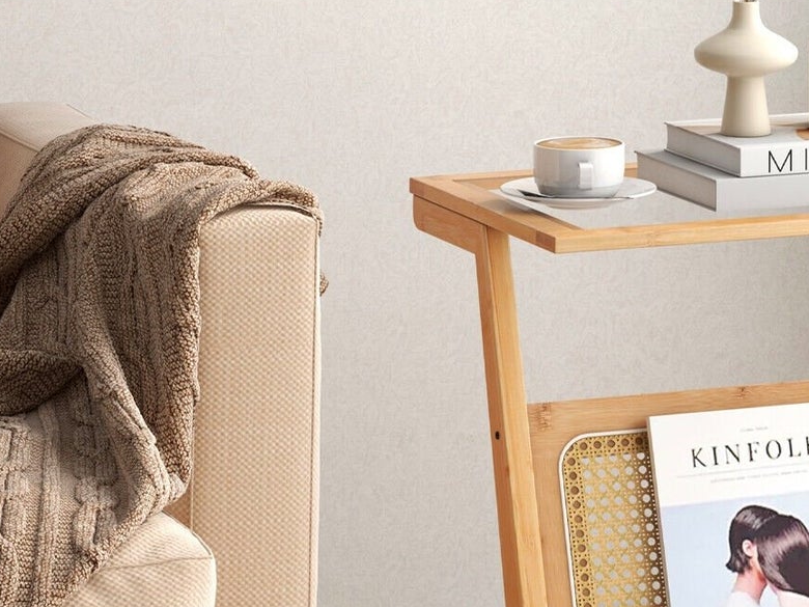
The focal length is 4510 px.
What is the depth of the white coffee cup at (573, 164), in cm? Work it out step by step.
Edges: (533, 168), (625, 168)
Actual size ≈ 9.6 cm
Size in pixels = 625 − 533 = 92 px
Depth = focal length × actual size / size in pixels = 4510 × 9.6 / 92 = 470.6 cm
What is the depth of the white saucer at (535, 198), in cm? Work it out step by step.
Edges: (499, 190), (656, 191)
Actual size ≈ 16.6 cm
Size in pixels = √((656 − 499)² + (191 − 190)²) = 157 px
Depth = focal length × actual size / size in pixels = 4510 × 16.6 / 157 = 476.9 cm
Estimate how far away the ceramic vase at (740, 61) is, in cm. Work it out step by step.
Edges: (744, 0), (744, 138)
Actual size ≈ 14.7 cm
Size in pixels = 138 − 0 = 138 px
Depth = focal length × actual size / size in pixels = 4510 × 14.7 / 138 = 480.4 cm
